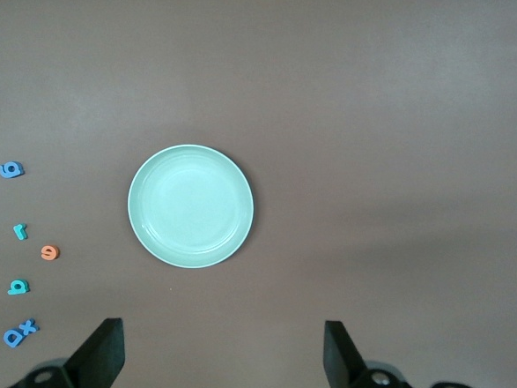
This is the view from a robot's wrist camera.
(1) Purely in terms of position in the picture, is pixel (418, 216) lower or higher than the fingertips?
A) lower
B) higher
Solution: B
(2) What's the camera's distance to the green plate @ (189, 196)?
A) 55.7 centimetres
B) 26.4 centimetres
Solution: A
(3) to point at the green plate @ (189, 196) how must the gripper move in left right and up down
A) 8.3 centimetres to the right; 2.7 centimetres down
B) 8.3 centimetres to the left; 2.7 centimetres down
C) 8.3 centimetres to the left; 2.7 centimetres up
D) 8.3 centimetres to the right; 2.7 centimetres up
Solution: C
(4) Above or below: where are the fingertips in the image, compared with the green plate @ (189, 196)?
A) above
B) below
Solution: B
